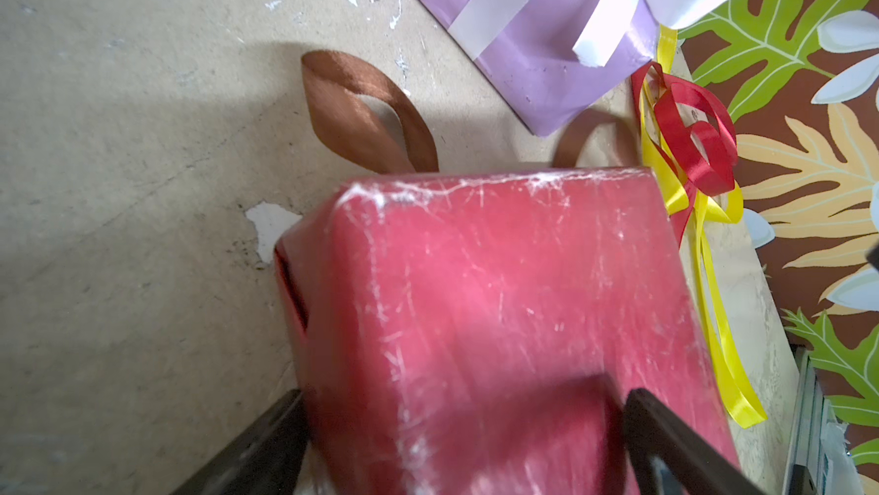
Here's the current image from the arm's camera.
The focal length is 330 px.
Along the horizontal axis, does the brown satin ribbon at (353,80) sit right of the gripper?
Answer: nope
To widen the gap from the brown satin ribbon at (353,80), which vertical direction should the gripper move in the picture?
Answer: down
